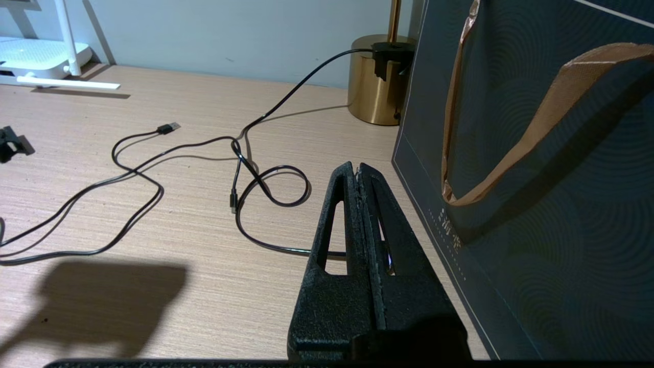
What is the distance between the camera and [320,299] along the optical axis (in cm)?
7.5

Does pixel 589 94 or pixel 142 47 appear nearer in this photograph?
pixel 589 94

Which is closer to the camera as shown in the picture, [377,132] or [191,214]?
[191,214]

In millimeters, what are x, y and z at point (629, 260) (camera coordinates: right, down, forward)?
(153, 38, 165)

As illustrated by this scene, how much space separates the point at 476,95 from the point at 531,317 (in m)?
0.170

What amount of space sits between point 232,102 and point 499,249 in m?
0.481

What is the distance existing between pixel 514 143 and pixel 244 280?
0.264 m

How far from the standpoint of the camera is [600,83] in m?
0.168

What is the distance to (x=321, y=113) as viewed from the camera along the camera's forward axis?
0.564 m

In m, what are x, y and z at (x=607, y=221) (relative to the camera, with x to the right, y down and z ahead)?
(0.150, 0.019, 0.174)

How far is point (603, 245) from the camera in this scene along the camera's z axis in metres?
0.177

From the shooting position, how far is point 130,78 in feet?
2.082

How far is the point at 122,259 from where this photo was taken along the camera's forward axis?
338 millimetres

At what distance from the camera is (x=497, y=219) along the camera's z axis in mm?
257

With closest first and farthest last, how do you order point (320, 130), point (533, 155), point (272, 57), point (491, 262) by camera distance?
point (533, 155)
point (491, 262)
point (320, 130)
point (272, 57)

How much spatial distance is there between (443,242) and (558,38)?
21.2cm

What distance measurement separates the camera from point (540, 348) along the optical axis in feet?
0.746

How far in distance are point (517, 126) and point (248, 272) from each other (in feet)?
0.882

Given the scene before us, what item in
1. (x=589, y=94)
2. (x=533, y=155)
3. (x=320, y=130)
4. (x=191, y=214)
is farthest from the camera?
(x=320, y=130)

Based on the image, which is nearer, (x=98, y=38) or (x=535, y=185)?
(x=535, y=185)

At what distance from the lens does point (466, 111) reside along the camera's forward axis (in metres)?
0.278

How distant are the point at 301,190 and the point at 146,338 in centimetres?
22.6

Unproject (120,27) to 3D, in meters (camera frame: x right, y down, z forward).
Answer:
(-0.401, -0.305, 0.639)
